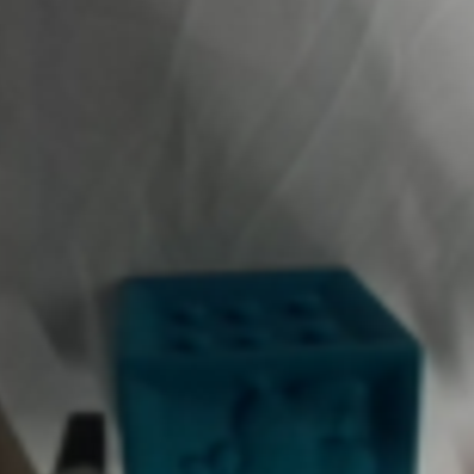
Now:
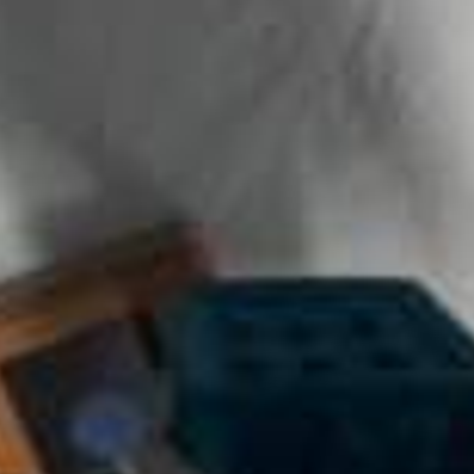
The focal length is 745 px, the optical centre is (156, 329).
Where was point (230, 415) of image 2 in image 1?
moved
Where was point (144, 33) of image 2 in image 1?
out of view
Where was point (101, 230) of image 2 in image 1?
out of view
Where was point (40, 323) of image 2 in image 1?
out of view
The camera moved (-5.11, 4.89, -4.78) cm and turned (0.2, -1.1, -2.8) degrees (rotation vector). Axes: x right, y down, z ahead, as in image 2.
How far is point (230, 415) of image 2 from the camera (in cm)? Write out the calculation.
Same point in image 1: it moved, so can't triangulate
Depth by eye ≈ 11.7 cm
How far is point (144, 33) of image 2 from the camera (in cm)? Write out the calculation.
Same point in image 1: out of view, so can't triangulate
Depth by eye ≈ 21.7 cm
